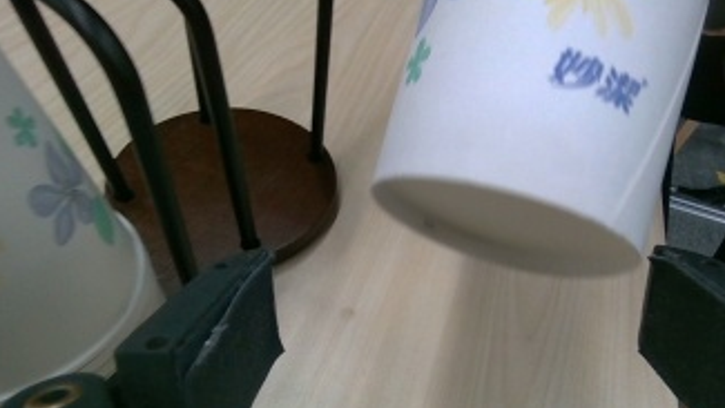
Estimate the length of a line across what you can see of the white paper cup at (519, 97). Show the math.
True span ~ 4.8 cm
Endpoints: (406, 69), (672, 136)
Span in pixels = sqrt((672 - 406)**2 + (136 - 69)**2) = 274 px
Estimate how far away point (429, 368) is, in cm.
20.3
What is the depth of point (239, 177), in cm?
17.9
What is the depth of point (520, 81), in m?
0.075
